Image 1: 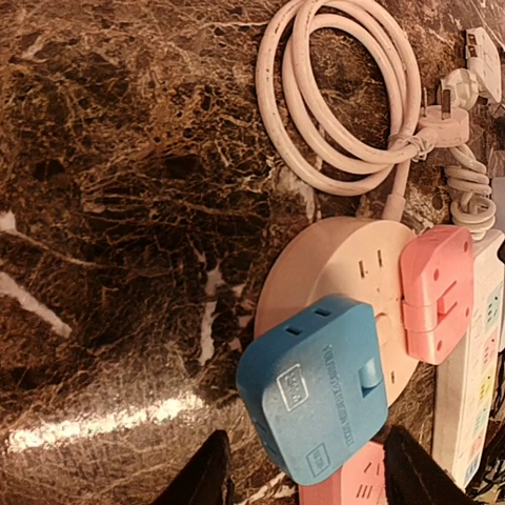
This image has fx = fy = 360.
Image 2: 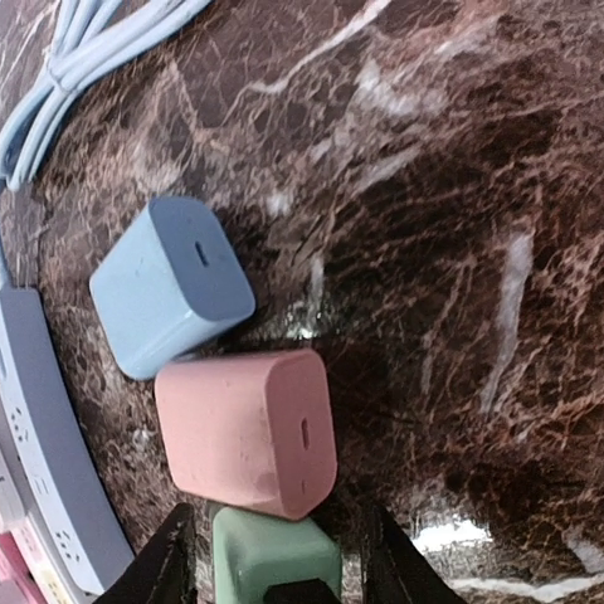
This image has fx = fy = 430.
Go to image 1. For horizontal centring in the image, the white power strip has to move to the left.
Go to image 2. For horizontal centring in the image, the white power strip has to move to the right.
